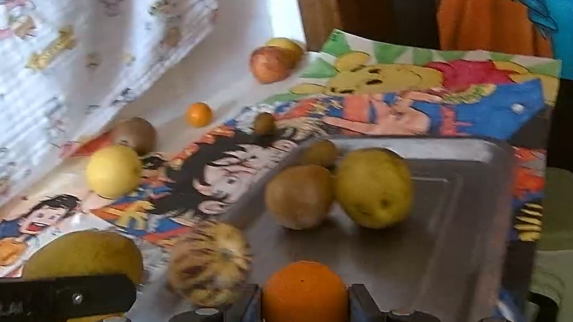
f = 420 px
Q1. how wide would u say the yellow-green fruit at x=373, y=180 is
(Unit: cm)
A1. The real-world width of the yellow-green fruit at x=373, y=180 is close to 5.0 cm.

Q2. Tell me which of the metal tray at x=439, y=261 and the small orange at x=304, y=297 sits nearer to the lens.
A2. Between the metal tray at x=439, y=261 and the small orange at x=304, y=297, the one more in the foreground is the small orange.

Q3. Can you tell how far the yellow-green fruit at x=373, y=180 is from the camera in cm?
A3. The depth of the yellow-green fruit at x=373, y=180 is 25.6 cm.

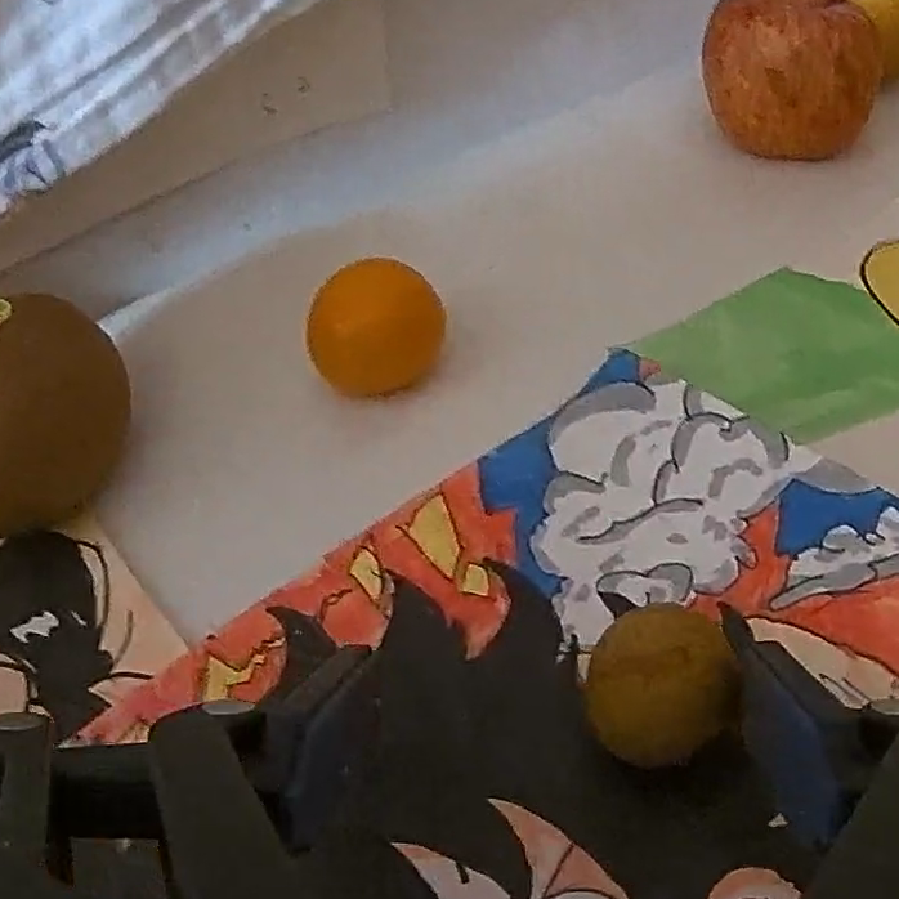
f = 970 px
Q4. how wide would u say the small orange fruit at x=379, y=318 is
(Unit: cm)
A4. The real-world width of the small orange fruit at x=379, y=318 is close to 3.4 cm.

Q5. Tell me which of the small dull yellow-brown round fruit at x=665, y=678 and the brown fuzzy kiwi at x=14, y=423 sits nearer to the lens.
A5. Between the small dull yellow-brown round fruit at x=665, y=678 and the brown fuzzy kiwi at x=14, y=423, the one more in the foreground is the small dull yellow-brown round fruit.

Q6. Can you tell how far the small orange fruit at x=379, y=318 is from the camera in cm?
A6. The depth of the small orange fruit at x=379, y=318 is 22.5 cm.

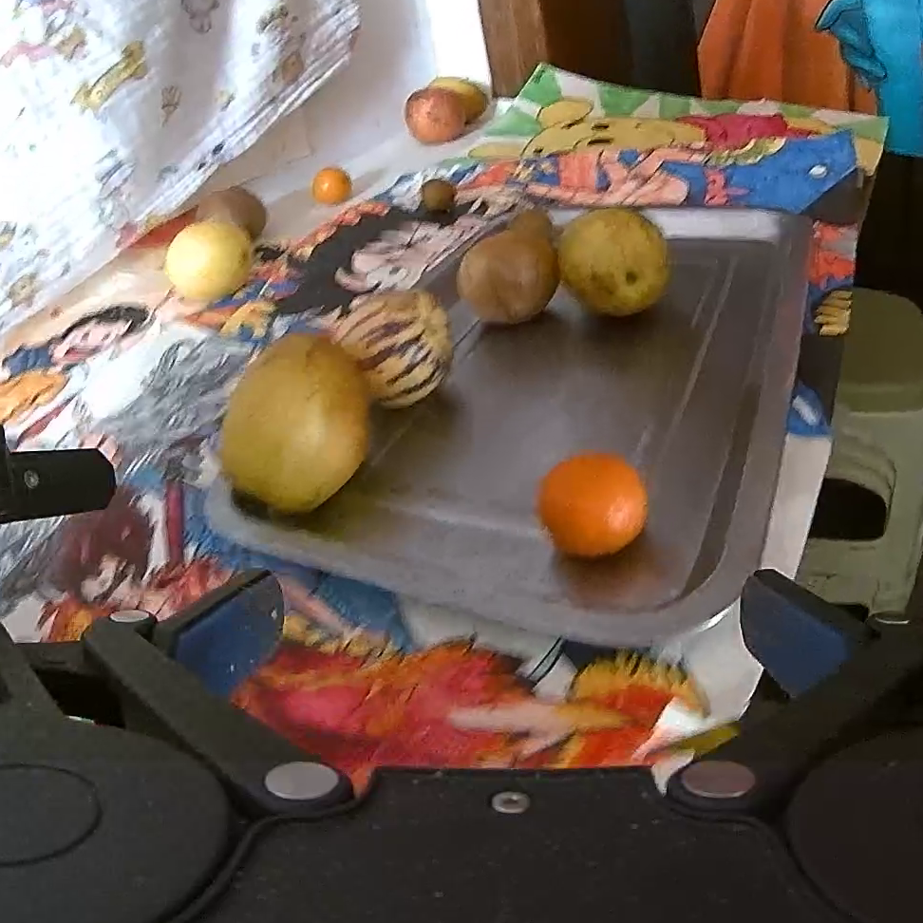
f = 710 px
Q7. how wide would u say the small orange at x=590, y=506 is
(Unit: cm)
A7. The real-world width of the small orange at x=590, y=506 is close to 3.2 cm.

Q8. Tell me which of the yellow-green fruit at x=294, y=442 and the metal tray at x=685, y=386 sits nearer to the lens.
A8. Between the yellow-green fruit at x=294, y=442 and the metal tray at x=685, y=386, the one more in the foreground is the yellow-green fruit.

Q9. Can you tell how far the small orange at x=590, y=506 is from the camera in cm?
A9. The depth of the small orange at x=590, y=506 is 20.6 cm.

